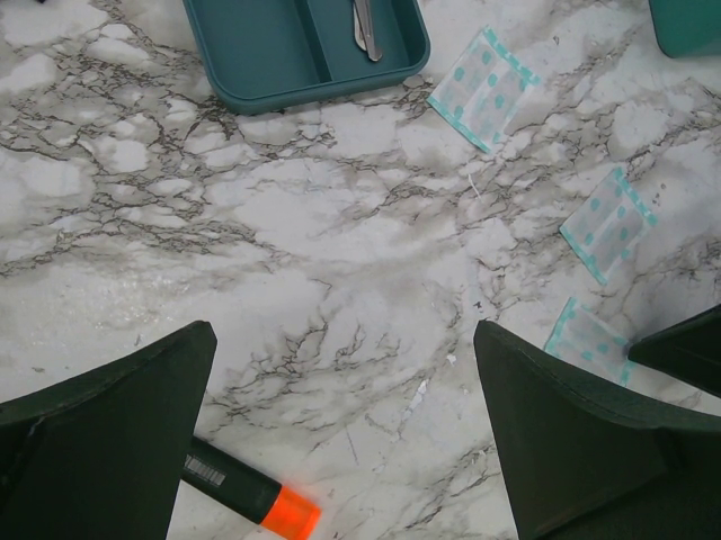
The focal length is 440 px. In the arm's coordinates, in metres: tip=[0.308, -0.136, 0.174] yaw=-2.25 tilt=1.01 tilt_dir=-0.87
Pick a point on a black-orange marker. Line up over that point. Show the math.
Black-orange marker: at (261, 500)
Spot straight below the gripper: (287, 327)
Error right in the image ≈ -0.016 m
Error up in the image ≈ -0.107 m
Image right, in the arm's axes = (cos(yaw), sin(yaw)) = (cos(-2.25), sin(-2.25)) = (-0.628, -0.778)
Image up, in the arm's axes = (-sin(yaw), cos(yaw)) = (0.778, -0.628)
Move = error right × image right + error up × image up = -0.016 × (-0.628, -0.778) + (-0.107) × (0.778, -0.628) = (-0.073, 0.080) m
Goal = tip + move = (0.308, -0.136) + (-0.073, 0.080) = (0.235, -0.056) m
Distance to move = √((-0.073)² + 0.080²) = 0.108 m
Lined up before the move (within 0.02 m)? 0.108 ≥ 0.02, so no
